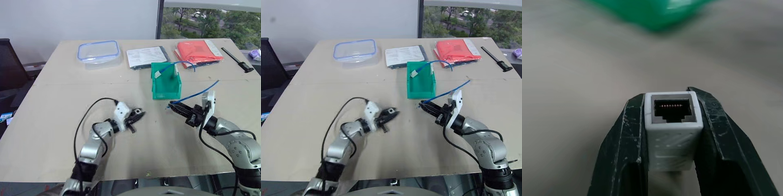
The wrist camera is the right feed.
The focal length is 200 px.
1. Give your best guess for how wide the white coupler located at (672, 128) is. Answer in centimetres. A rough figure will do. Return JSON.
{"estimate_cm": 2}
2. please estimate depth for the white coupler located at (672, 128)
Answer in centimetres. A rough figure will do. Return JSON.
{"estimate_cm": 7}
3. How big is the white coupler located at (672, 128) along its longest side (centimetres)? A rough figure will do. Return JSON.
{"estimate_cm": 3}
